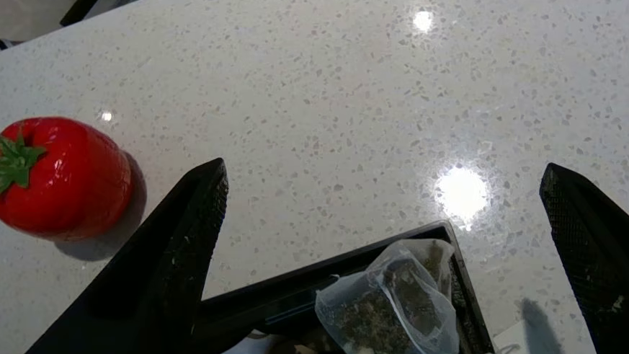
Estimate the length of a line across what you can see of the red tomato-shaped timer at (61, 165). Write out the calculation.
Real span ≈ 6.9 cm
Edges: (38, 236), (76, 121)
Span in the image = √((76 − 38)² + (236 − 121)²) = 121 px
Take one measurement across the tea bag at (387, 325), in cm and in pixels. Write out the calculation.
Real span ≈ 4.1 cm
Edges: (346, 353), (450, 285)
Span in the image = √((450 − 346)² + (353 − 285)²) = 124 px
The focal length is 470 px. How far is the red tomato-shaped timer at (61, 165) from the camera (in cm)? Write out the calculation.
Distance from the camera = focal length × real span / span in the image = 470 × 6.9 / 121 = 26.8 cm
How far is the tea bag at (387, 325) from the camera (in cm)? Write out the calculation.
Distance from the camera = focal length × real span / span in the image = 470 × 4.1 / 124 = 15.5 cm
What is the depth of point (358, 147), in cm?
27.6
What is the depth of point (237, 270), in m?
0.280
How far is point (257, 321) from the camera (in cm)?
17.3
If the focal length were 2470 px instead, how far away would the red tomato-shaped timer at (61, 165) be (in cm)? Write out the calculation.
Distance from the camera = focal length × real span / span in the image = 2470 × 6.9 / 121 = 140.9 cm
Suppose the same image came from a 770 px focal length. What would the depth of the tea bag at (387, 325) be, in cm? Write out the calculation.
Distance from the camera = focal length × real span / span in the image = 770 × 4.1 / 124 = 25.5 cm
